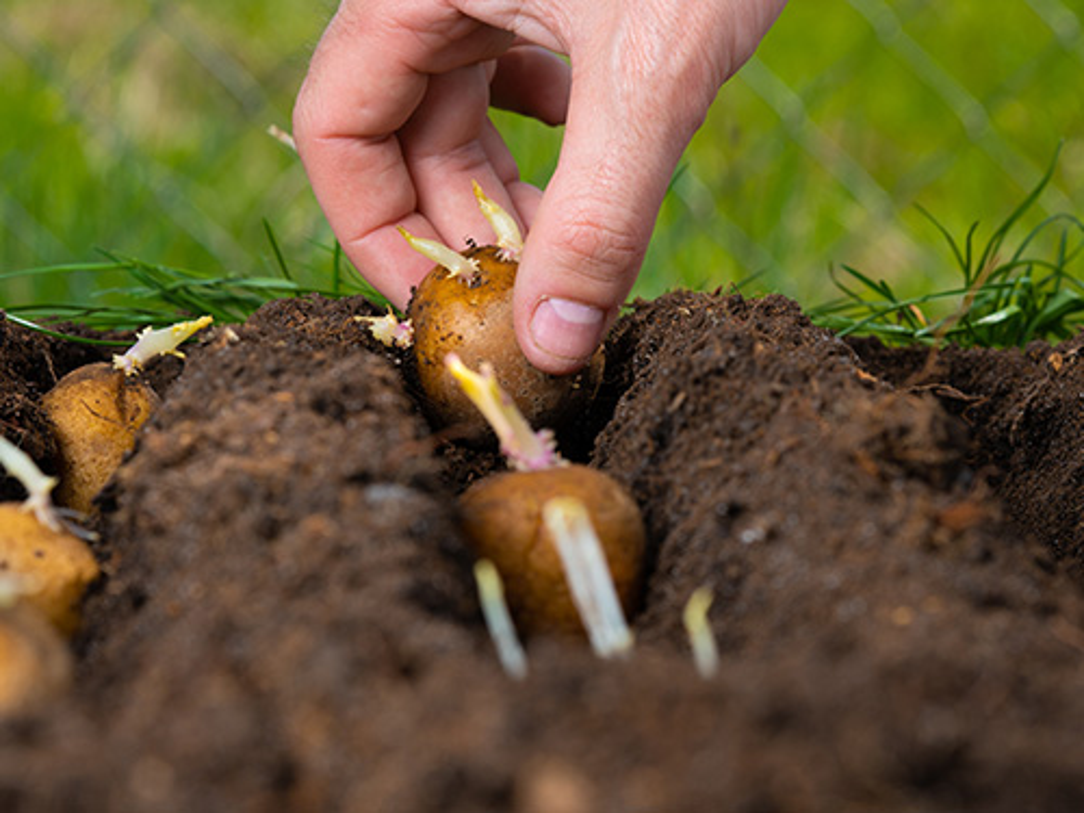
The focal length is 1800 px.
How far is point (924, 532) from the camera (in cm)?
37.3
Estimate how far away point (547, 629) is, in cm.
39.2
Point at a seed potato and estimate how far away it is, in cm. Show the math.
Location: (484, 341)
Endpoints: (426, 278), (551, 426)
Apparent size = √((551 - 426)² + (426 - 278)²) = 194 px
Actual size ≈ 5.2 cm
Distance from the camera = focal length · actual size / apparent size = 1800 · 5.2 / 194 = 48.2 cm
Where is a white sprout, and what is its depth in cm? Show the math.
Location: (588, 575)
Endpoints: (558, 497), (618, 653)
Apparent size = √((618 - 558)² + (653 - 497)²) = 167 px
Actual size ≈ 3.4 cm
Distance from the camera = focal length · actual size / apparent size = 1800 · 3.4 / 167 = 36.6 cm
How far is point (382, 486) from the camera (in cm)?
37.9
